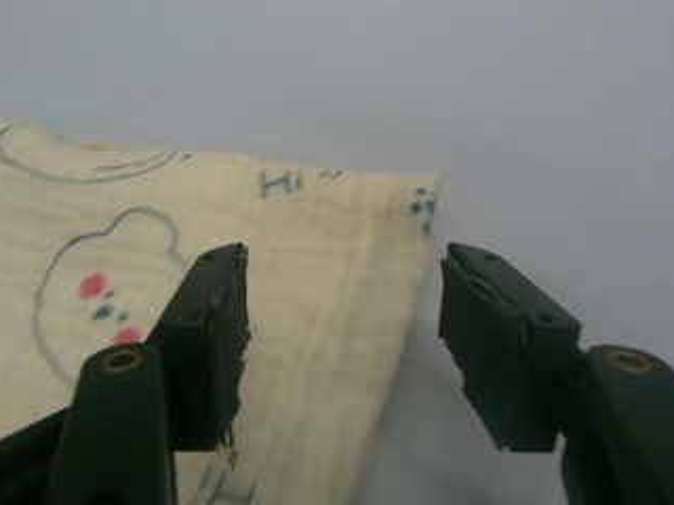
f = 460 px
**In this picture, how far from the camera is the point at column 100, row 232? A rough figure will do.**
6 in

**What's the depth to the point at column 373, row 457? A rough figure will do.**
4 in

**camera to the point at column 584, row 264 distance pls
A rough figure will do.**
5 in

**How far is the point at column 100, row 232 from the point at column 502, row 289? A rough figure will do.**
5 in

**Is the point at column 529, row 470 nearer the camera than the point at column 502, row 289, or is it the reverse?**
The point at column 502, row 289

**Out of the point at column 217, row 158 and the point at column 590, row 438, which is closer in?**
The point at column 590, row 438

